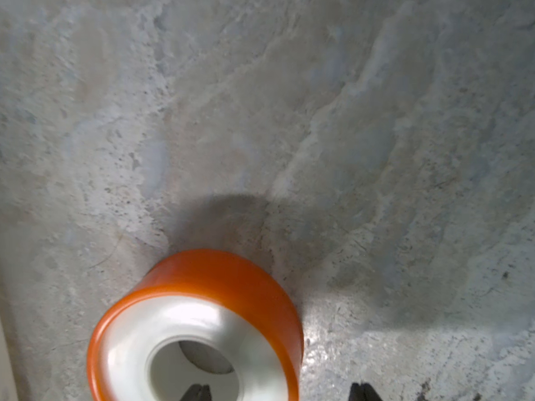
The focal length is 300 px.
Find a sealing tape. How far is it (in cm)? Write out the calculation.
Pixel: (205, 284)
Endpoints: (99, 321), (299, 397)
Size in the image = sqrt((299 - 99)^2 + (397 - 321)^2) = 214 px
True size: about 6.6 cm
Distance from the camera = focal length * true size / size in the image = 300 * 6.6 / 214 = 9.3 cm
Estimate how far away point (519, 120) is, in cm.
9.1
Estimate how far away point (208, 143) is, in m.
0.10
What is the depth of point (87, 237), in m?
0.12
